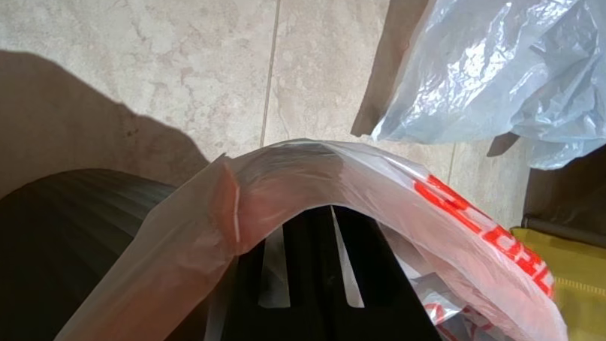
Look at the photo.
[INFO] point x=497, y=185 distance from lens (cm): 72.1
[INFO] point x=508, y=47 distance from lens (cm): 50.3
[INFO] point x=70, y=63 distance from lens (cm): 32.1
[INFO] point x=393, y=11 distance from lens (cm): 52.5
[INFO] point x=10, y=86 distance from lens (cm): 29.8
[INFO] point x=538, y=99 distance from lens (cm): 58.3
